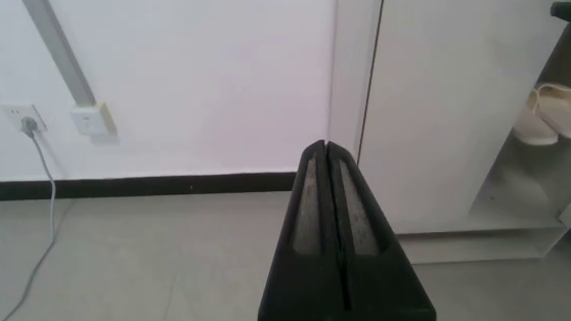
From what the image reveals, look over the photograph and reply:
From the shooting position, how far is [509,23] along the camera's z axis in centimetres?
47.0

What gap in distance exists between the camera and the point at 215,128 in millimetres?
948

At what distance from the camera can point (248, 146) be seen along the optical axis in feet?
3.264

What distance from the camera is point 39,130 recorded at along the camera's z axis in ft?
3.083

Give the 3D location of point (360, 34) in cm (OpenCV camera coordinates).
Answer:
(10.8, -18.1, 48.0)

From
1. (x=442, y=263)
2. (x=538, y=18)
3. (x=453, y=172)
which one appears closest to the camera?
(x=538, y=18)

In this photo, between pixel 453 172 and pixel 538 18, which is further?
pixel 453 172

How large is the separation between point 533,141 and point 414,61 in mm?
363

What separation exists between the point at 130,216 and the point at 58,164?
25.5 centimetres

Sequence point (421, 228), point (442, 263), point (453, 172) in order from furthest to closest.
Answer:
point (442, 263), point (421, 228), point (453, 172)

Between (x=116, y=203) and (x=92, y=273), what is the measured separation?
233mm

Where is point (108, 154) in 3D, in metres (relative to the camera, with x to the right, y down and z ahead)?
(-0.518, -0.016, 1.000)

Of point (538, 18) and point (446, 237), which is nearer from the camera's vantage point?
point (538, 18)

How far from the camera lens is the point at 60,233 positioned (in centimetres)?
101.2

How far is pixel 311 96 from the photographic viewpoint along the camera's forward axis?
892 mm

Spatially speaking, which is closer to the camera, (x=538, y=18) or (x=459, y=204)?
(x=538, y=18)

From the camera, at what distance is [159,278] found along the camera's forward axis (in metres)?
0.905

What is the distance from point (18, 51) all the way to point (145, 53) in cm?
28.7

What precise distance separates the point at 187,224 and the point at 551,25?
96.0cm

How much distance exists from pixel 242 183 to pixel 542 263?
0.915 metres

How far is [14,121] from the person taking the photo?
0.916 m

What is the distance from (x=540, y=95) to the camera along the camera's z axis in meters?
0.745

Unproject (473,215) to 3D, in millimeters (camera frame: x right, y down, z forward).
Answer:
(482, 141, 838)
